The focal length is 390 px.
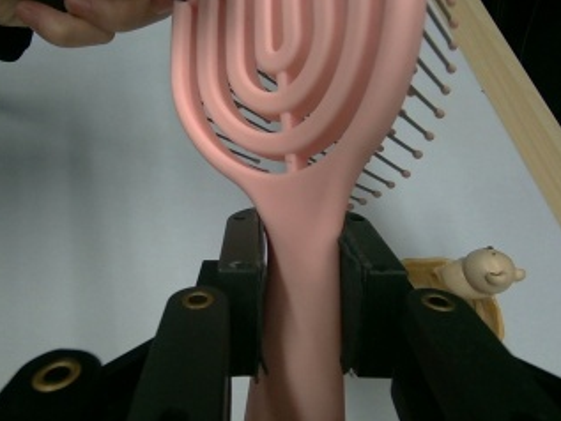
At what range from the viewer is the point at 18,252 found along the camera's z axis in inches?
10.65

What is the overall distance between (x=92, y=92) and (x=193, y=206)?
0.145 meters

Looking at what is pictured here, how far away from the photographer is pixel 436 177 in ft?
1.200

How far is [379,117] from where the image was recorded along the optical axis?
0.221 ft

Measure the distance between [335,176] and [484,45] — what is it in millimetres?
489

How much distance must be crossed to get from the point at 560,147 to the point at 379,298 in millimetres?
471

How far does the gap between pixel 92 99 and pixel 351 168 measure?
332 millimetres

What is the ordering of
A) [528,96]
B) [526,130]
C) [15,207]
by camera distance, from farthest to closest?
1. [528,96]
2. [526,130]
3. [15,207]

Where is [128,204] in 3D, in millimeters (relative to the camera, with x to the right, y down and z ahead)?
(-122, -5, 301)

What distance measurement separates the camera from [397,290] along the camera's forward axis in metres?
0.071

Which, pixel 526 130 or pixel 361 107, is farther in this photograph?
pixel 526 130

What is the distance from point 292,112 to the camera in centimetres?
7.8

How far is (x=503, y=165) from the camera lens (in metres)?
0.385

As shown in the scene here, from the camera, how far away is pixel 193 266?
0.955 feet

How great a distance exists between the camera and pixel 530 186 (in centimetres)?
38.0

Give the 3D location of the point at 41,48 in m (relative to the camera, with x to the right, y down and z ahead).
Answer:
(-0.226, -0.153, 0.347)

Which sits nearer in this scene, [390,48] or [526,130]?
[390,48]

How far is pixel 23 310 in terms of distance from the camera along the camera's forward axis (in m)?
0.256

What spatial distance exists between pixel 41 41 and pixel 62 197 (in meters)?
0.171

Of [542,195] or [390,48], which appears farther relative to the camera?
[542,195]

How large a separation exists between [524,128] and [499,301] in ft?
0.653

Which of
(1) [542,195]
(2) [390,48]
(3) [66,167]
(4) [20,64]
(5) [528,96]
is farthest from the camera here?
(5) [528,96]

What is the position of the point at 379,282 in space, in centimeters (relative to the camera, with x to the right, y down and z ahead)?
(1.7, 1.3, 6.9)
